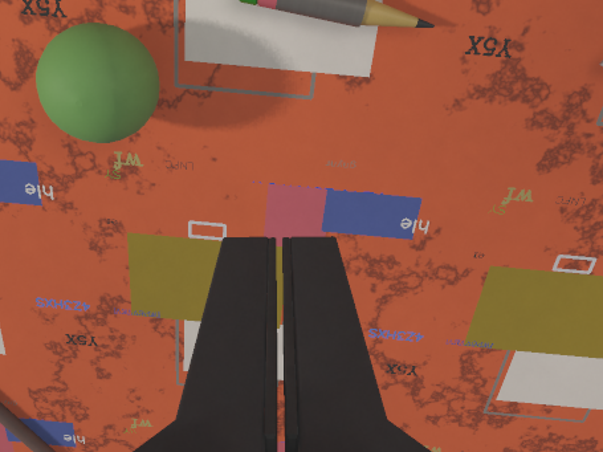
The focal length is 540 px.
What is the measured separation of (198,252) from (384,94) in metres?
0.149

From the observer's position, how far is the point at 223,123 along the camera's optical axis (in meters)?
0.295

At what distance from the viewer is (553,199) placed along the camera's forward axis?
12.65 inches

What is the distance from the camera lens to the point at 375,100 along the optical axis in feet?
0.947

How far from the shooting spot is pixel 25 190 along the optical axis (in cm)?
31.5

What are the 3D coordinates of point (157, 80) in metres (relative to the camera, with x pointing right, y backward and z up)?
(-0.070, -0.253, 0.070)

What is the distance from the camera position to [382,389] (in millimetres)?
403

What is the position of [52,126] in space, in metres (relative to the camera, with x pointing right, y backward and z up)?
(-0.140, -0.294, 0.056)

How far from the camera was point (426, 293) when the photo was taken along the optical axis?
35.7 cm

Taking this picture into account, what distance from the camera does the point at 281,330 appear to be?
1.227 feet

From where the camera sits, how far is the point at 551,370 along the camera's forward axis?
393 millimetres
